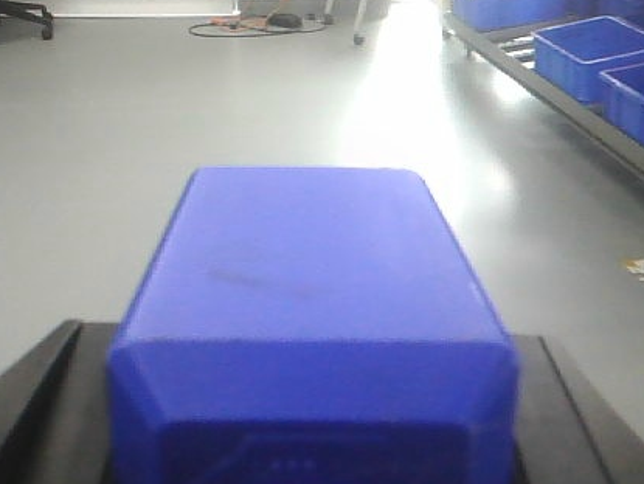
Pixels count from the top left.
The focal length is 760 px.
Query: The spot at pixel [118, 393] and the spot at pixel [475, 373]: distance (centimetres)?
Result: roughly 3.7 centimetres
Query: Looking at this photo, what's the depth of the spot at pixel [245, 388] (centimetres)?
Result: roughly 7.8 centimetres
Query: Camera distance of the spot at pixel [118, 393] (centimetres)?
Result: roughly 8.1 centimetres
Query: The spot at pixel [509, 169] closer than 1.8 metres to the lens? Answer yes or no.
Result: no
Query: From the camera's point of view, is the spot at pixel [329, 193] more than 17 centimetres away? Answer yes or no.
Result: no
